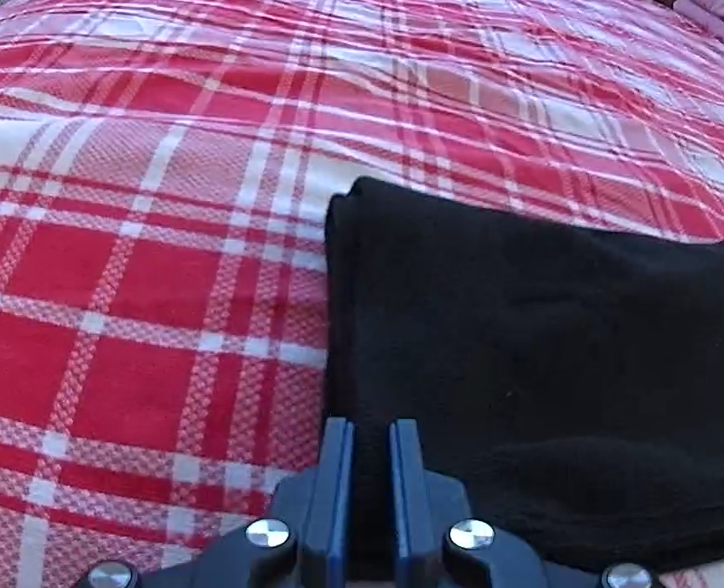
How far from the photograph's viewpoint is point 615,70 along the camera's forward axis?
48.5cm

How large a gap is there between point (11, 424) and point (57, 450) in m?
0.016

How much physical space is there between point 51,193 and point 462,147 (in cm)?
20.5

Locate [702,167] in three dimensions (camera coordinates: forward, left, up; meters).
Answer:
(0.359, -0.290, 0.109)

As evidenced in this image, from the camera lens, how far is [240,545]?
0.237ft

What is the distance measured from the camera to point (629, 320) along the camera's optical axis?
0.183m

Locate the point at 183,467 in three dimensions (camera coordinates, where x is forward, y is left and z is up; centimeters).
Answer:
(12.3, 4.7, -4.5)

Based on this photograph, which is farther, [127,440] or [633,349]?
[633,349]

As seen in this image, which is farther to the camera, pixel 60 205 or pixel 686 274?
pixel 686 274

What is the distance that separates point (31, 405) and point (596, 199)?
285 mm

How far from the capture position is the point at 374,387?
0.140m

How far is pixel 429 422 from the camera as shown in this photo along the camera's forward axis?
13.7cm

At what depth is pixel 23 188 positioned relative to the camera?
0.538 feet

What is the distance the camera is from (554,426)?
149 mm

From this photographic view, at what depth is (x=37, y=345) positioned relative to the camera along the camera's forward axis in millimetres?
130

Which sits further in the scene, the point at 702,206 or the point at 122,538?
the point at 702,206

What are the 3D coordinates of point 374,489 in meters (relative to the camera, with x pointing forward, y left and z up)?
(0.120, -0.003, -0.048)

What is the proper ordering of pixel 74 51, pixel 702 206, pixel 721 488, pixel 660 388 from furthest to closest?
pixel 702 206 → pixel 74 51 → pixel 660 388 → pixel 721 488

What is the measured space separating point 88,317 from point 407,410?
100mm

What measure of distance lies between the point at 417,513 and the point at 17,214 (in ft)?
0.556

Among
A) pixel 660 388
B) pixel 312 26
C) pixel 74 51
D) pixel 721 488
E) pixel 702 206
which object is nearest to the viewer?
pixel 721 488

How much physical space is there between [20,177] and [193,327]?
0.335 feet

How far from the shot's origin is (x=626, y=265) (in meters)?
0.200
